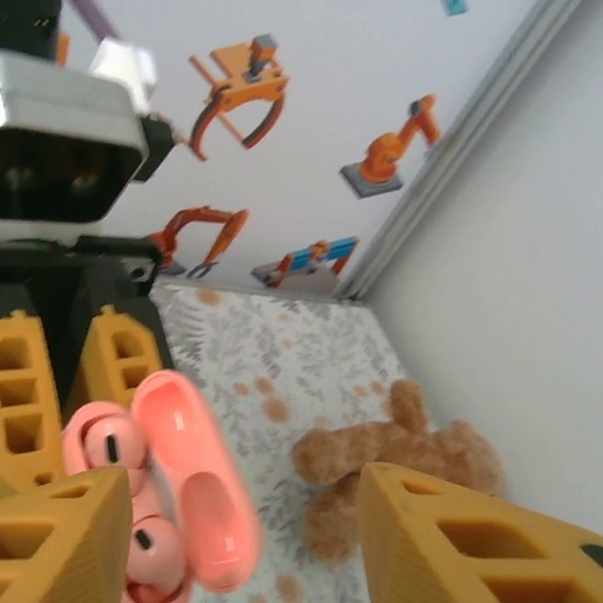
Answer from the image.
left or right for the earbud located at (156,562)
Left for the earbud located at (156,562).
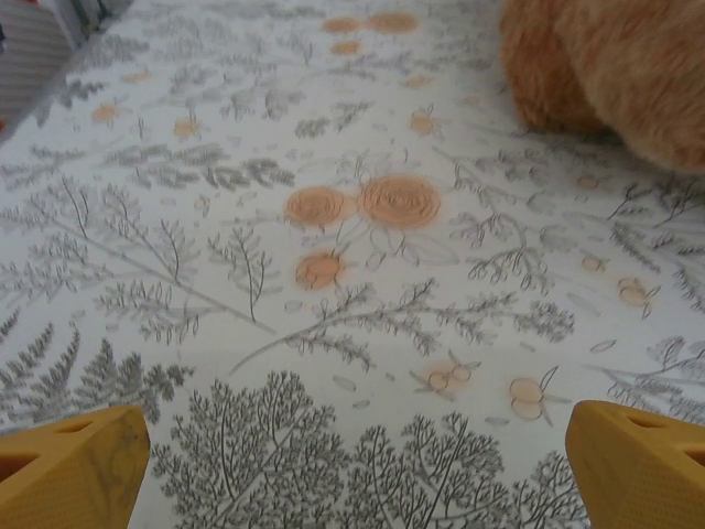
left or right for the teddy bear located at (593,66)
Right for the teddy bear located at (593,66).
